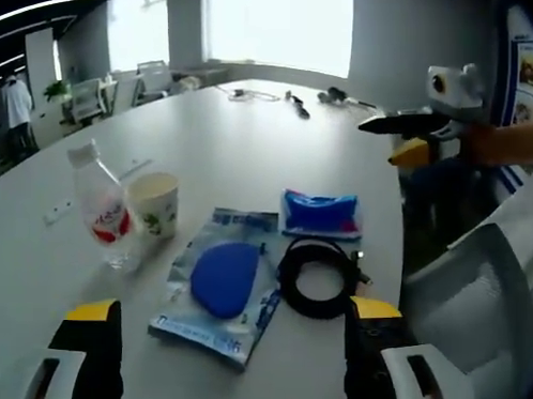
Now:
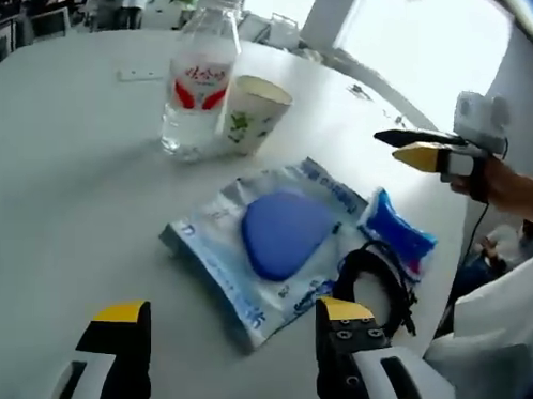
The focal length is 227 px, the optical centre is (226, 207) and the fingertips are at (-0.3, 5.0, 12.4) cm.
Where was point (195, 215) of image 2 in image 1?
[161, 307]
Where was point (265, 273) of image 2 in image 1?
[225, 314]
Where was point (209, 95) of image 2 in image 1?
[119, 224]
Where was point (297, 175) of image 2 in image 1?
[213, 229]
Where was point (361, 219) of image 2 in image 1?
[279, 228]
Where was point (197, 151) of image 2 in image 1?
[136, 256]
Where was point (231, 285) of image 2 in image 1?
[206, 336]
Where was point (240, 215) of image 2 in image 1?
[188, 288]
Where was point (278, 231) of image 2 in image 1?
[219, 282]
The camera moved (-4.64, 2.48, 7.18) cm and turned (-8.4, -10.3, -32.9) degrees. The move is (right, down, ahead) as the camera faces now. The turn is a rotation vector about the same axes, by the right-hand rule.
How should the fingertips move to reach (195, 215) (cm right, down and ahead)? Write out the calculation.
Match in image 1: (161, 307)
Lens distortion: too large to triangulate
Depth: about 18.1 cm
Right of the camera = (x - centre x) * depth / focal length = (195 - 226) * 18.1 / 227 = -2.5 cm
Down from the camera = (y - centre y) * depth / focal length = (215 - 207) * 18.1 / 227 = 0.6 cm
From the fingertips = (right, down, depth) - fingertips = (-2.5, 0.6, 18.1) - (-0.3, 5.0, 12.4) = (-2.2, -4.4, 5.7) cm
Would closing now pinch that exact spot? no
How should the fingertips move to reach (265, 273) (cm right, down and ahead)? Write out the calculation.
Match in image 1: (225, 314)
Lens distortion: too large to triangulate
Depth: about 16.9 cm
Right of the camera: about 3.0 cm
Down from the camera: about 5.1 cm
From the fingertips = (right, down, depth) - fingertips = (3.0, 5.1, 16.9) - (-0.3, 5.0, 12.4) = (3.3, 0.1, 4.5) cm
Would closing now pinch that exact spot? no
